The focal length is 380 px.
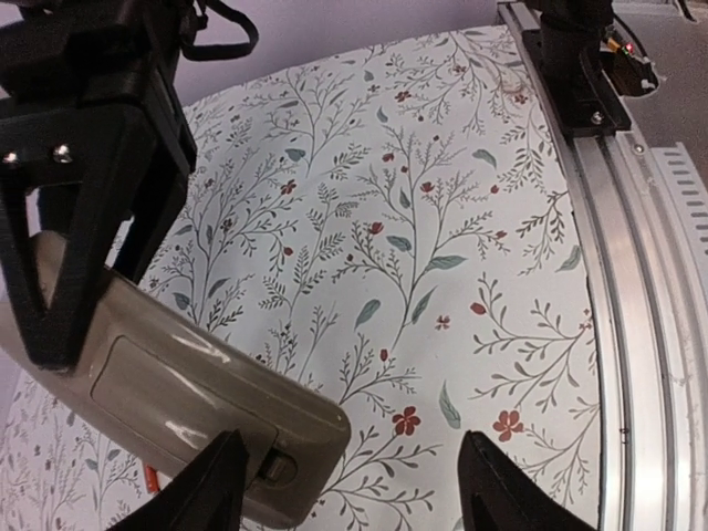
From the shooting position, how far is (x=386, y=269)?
283 millimetres

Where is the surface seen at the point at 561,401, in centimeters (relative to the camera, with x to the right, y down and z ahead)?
(12.5, 8.4, 19.1)

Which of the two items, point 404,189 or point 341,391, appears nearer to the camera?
point 341,391

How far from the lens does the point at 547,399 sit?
195 millimetres

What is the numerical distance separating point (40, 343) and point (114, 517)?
290 millimetres

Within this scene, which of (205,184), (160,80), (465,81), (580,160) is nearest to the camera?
(160,80)

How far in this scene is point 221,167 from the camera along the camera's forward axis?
44.1cm

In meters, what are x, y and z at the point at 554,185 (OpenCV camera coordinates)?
(0.162, -0.059, 0.267)

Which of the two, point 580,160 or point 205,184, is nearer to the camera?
point 580,160

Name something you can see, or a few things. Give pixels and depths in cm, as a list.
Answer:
- remote control (188,387): 9.5 cm
- floral cloth (443,221): 28.7 cm

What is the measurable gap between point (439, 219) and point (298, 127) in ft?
0.745

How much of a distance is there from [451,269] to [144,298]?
20.9 centimetres

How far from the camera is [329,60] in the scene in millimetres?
499

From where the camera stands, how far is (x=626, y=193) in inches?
9.36

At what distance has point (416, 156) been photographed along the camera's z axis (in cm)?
33.3

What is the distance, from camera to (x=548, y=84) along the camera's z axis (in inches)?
12.23

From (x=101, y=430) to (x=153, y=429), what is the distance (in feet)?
0.075

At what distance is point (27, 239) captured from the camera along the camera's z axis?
9.0 centimetres
